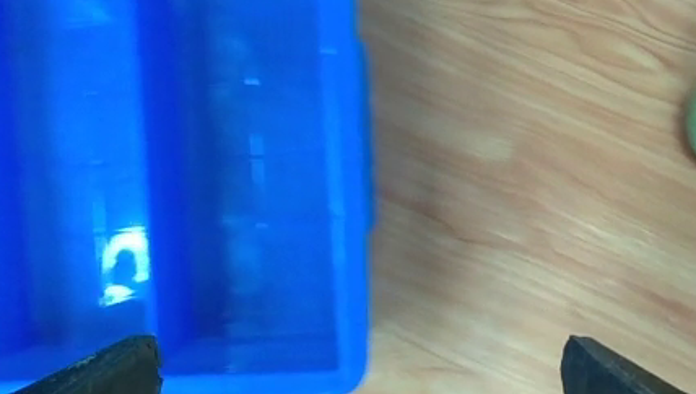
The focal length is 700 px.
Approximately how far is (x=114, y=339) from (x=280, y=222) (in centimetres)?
10.5

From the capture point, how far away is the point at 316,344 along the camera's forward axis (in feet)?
1.073

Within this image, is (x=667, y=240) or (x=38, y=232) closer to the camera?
(x=667, y=240)

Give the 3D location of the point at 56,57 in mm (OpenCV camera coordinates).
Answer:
(-142, -67, 355)

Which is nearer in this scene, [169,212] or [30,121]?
[169,212]

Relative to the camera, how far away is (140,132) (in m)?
0.305

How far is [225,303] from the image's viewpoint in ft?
1.147

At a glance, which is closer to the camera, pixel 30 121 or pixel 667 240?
pixel 667 240

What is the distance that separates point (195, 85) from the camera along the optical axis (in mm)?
350

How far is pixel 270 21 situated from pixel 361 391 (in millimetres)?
187

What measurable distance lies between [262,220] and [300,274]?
3.2cm

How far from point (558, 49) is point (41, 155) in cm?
25.9

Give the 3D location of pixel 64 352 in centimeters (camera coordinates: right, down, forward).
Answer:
(-13.6, 7.5, 33.8)

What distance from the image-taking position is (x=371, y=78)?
1.140 feet

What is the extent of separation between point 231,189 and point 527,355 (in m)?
0.168

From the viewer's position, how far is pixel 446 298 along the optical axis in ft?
1.128

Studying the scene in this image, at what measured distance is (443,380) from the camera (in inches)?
13.52

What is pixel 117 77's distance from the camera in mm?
353

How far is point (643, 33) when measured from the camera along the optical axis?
337 mm

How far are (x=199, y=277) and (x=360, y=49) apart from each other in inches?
5.40

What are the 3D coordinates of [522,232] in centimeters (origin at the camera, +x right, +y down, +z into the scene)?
(8.7, 1.8, 34.1)
